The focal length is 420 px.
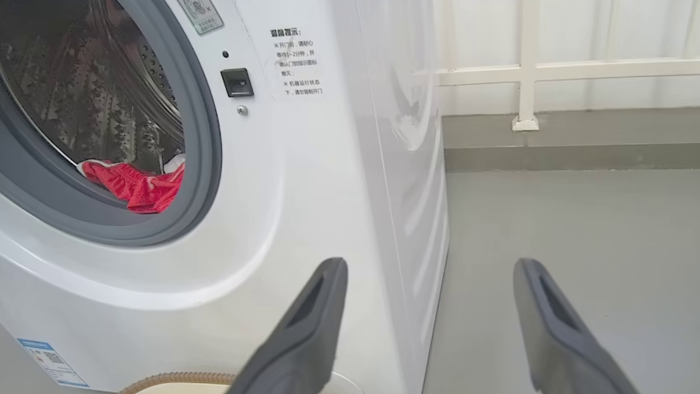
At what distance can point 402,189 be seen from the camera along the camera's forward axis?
1.462 feet

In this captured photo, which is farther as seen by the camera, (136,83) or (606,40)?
(606,40)

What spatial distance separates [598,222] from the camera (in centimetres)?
79.2

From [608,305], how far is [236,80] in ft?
2.053

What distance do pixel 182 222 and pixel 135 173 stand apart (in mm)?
134

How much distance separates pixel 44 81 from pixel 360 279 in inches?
19.96

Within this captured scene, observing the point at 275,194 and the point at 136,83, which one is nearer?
the point at 275,194

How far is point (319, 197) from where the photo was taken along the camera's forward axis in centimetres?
35.3

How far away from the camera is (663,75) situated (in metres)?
0.914

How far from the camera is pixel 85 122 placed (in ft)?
2.131

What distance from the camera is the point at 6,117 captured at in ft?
1.662

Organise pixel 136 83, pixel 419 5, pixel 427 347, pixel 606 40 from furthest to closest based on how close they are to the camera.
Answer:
pixel 606 40, pixel 136 83, pixel 427 347, pixel 419 5

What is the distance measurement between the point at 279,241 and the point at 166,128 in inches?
17.52

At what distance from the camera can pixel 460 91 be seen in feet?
3.634

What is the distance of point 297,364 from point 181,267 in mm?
453

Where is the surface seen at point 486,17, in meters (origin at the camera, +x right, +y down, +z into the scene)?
(0.325, -0.432, 0.977)

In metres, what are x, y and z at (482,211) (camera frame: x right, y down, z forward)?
(0.294, 0.033, 0.907)

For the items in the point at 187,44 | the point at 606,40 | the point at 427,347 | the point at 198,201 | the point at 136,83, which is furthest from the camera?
the point at 606,40

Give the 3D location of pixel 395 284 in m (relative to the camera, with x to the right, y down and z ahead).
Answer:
(0.046, 0.089, 0.420)

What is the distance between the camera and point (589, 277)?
0.671m

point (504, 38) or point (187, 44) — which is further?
point (504, 38)

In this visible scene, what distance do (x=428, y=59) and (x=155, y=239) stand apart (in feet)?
1.298

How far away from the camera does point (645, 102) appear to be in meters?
1.039
